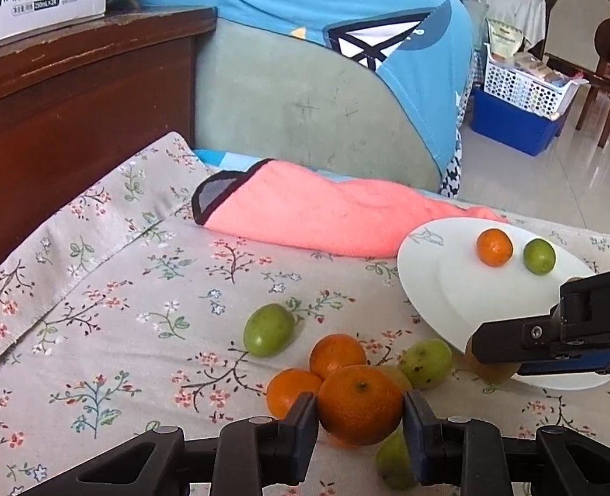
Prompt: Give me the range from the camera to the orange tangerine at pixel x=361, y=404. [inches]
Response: 5.2 inches

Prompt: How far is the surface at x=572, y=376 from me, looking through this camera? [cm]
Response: 24.0 centimeters

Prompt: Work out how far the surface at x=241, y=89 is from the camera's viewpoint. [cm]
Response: 50.9 centimeters

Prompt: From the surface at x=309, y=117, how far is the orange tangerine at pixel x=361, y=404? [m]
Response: 0.423 meters

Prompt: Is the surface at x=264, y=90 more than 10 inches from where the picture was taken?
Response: Yes

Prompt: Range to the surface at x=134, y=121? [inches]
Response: 16.3 inches

